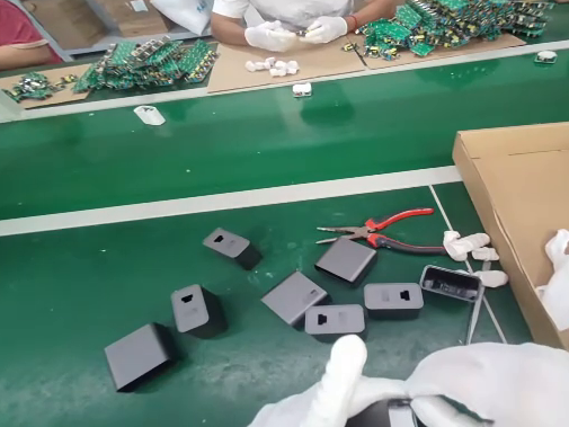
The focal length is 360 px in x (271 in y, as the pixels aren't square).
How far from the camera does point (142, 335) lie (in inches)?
17.18

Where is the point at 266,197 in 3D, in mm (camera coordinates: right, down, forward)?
(-27, -39, 588)

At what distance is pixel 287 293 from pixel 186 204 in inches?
11.05

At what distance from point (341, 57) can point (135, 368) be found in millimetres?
862

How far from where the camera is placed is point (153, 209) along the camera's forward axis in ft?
2.02

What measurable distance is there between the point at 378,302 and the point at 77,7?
10.855 feet

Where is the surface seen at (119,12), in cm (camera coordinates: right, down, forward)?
(-126.6, -204.6, 263.3)

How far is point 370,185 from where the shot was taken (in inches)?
21.66

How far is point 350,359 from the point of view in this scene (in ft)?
0.64

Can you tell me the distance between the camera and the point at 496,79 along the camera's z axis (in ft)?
2.92

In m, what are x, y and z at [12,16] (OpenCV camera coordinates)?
(-0.831, -0.805, 1.104)

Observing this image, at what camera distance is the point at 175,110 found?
101.4 cm

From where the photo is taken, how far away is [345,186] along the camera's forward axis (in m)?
0.57

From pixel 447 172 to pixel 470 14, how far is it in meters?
0.56

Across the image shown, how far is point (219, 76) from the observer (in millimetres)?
864

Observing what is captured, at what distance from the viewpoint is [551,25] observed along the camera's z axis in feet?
2.37

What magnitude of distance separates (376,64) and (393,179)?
45.0 cm
